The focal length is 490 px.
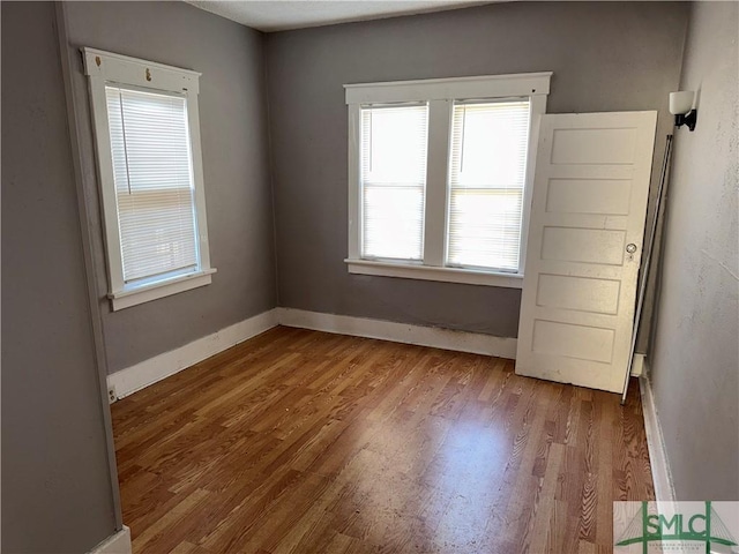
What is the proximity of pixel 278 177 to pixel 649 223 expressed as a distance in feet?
9.85

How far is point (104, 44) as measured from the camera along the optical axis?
2941 millimetres

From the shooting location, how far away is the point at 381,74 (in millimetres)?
3926

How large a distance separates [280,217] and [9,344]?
3245 millimetres

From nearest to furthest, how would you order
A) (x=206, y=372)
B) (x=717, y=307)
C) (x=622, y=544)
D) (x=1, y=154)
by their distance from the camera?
1. (x=1, y=154)
2. (x=717, y=307)
3. (x=622, y=544)
4. (x=206, y=372)

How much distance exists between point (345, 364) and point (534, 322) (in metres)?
1.44

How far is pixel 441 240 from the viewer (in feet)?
13.0

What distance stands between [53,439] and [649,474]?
257cm

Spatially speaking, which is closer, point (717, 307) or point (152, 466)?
point (717, 307)

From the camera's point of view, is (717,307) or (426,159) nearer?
(717,307)

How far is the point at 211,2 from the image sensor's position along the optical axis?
3467mm

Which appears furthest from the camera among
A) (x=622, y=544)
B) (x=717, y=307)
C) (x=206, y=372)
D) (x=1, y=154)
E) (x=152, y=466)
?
(x=206, y=372)

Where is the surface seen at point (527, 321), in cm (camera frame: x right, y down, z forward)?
(115, 32, 361)

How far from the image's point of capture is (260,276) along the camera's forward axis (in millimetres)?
4512

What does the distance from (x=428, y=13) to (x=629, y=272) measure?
2360 mm

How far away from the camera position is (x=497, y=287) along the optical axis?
12.7 ft

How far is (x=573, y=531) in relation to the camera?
2049 millimetres

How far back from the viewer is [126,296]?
10.5 feet

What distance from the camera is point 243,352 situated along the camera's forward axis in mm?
4070

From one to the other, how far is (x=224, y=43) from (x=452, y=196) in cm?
213

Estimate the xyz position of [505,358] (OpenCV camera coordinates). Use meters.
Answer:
(1.08, 0.65, 3.94)

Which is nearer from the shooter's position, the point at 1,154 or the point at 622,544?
the point at 1,154

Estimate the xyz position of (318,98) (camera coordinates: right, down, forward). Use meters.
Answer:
(-0.44, -1.51, 4.19)
